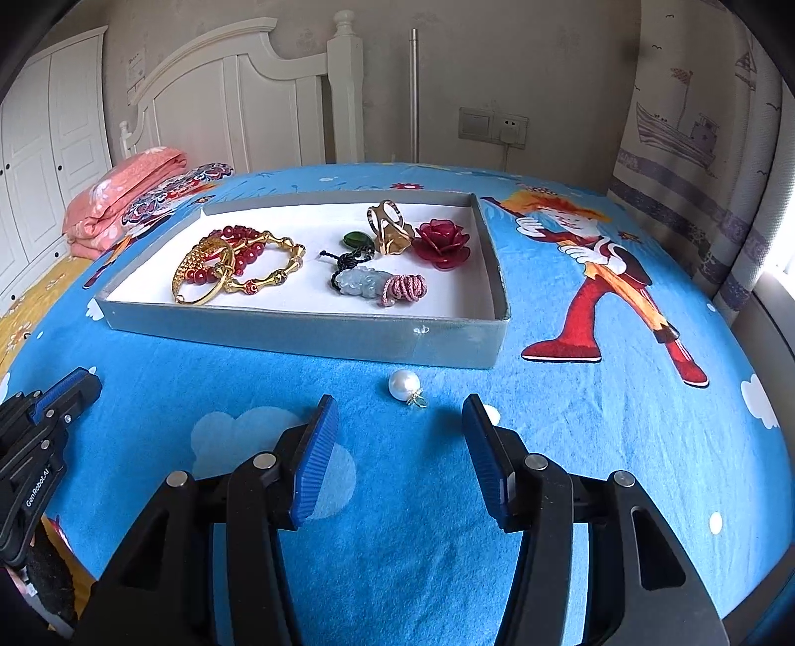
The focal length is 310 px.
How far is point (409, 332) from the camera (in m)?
0.13
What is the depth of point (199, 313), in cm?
13.9
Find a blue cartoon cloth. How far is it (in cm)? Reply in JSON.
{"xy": [619, 368], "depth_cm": 14.2}
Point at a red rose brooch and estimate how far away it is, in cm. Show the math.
Pixel: (440, 243)
Opposite edges: (418, 227), (467, 259)
Size in pixels = sqrt((467 - 418)^2 + (259 - 227)^2) = 59 px
Real size: about 4.0 cm
Distance from the camera = focal length * real size / size in pixels = 310 * 4.0 / 59 = 21.0 cm
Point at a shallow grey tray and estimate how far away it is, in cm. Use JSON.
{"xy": [371, 337], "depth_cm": 13.6}
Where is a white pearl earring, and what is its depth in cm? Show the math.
Pixel: (404, 382)
Opposite edges: (399, 369), (410, 404)
Size in pixels = sqrt((410 - 399)^2 + (404 - 369)^2) = 37 px
Real size: about 1.6 cm
Distance from the camera = focal length * real size / size in pixels = 310 * 1.6 / 37 = 13.4 cm
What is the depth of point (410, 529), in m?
0.09
